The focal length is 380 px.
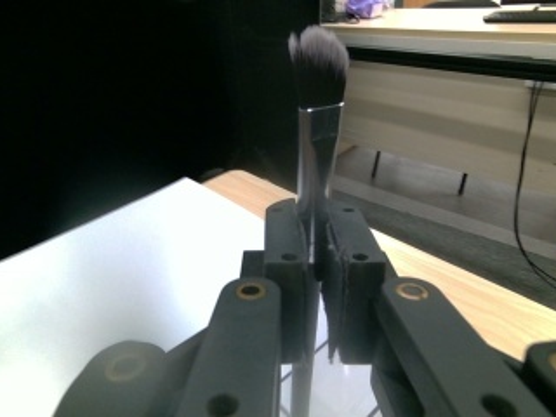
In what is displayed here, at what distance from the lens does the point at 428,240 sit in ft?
4.855

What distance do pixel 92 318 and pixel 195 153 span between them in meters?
0.669

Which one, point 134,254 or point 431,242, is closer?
point 134,254

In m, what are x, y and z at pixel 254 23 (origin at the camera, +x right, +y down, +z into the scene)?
(-0.061, -0.483, 0.979)

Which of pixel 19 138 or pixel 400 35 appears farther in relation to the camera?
pixel 400 35

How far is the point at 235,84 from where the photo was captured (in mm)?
1027

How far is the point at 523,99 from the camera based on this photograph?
1161 millimetres

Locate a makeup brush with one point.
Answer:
[318,131]

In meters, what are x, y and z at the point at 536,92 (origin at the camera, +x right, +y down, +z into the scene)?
(0.770, -0.345, 1.117)

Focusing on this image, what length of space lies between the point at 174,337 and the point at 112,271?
140mm

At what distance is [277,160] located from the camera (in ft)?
4.056

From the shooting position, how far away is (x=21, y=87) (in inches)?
26.07

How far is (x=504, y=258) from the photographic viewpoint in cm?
135.6

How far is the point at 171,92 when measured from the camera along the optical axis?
2.916 ft

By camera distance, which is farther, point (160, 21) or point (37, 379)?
point (160, 21)

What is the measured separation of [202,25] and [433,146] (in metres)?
0.966

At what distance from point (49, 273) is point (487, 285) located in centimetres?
50.0

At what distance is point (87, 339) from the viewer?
36.2 centimetres
